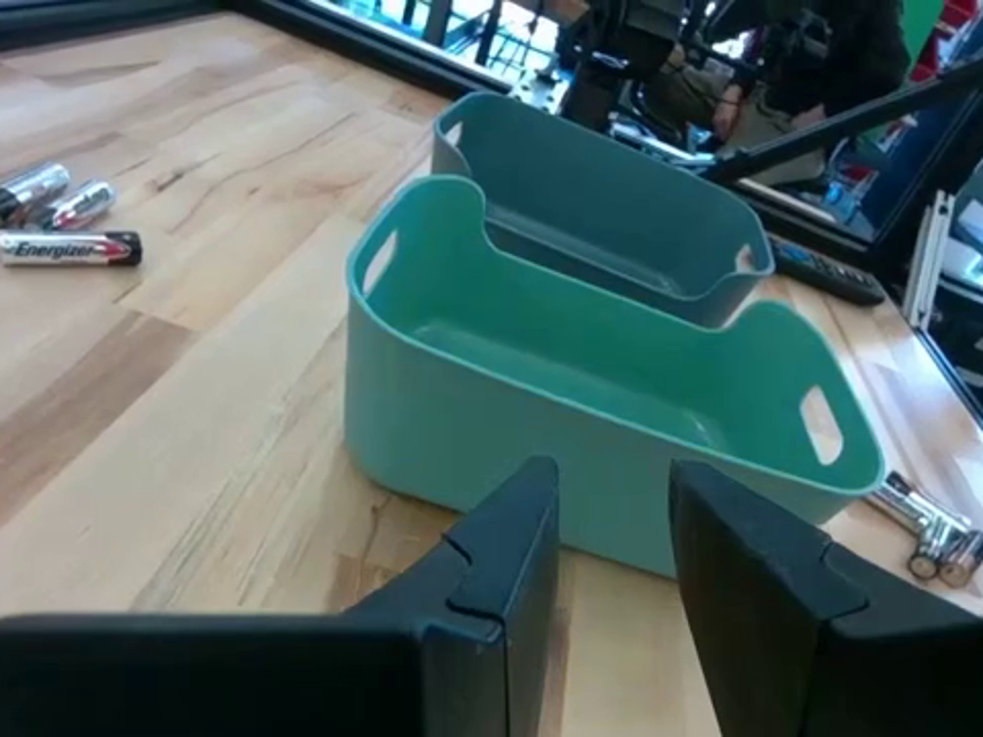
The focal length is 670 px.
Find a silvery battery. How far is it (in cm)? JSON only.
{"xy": [70, 213], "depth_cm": 28.2}
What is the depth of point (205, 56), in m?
0.486
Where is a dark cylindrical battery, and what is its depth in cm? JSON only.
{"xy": [29, 248], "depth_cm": 26.3}
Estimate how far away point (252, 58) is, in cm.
51.9
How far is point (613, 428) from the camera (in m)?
0.222
